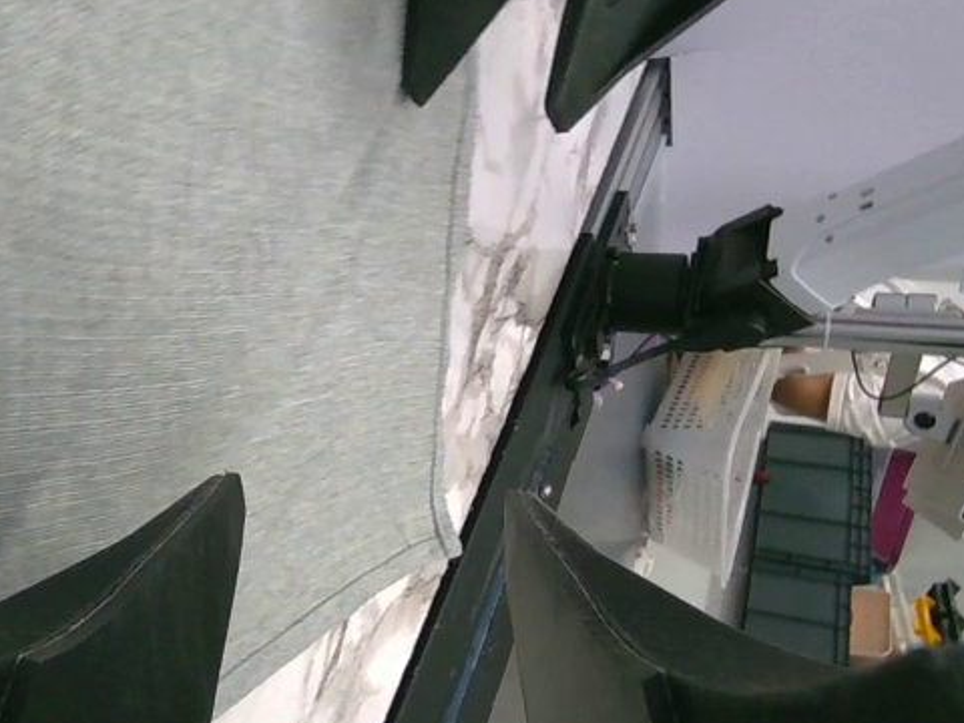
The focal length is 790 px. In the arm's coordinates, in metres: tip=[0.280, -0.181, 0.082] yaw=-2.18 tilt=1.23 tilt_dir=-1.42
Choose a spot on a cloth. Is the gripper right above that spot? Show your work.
Cloth: at (121, 213)
Going straight down, the gripper lands at: (107, 470)
Gap right in the picture ~ 0.007 m
Gap up in the picture ~ 0.058 m
Picture right, in the arm's axes = (cos(yaw), sin(yaw)) = (cos(-2.18), sin(-2.18)) = (-0.572, -0.820)
Picture up, in the arm's axes = (-sin(yaw), cos(yaw)) = (0.820, -0.572)
Move = gap right * picture right + gap up * picture up = 0.007 * (-0.572, -0.820) + 0.058 * (0.820, -0.572) = (0.044, -0.039) m
Target = tip + move = (0.280, -0.181) + (0.044, -0.039) = (0.324, -0.220) m
Length of the move = sqrt(0.044**2 + (-0.039)**2) = 0.059 m
Lined up (within 0.02 m)? 0.059 >= 0.02, so no
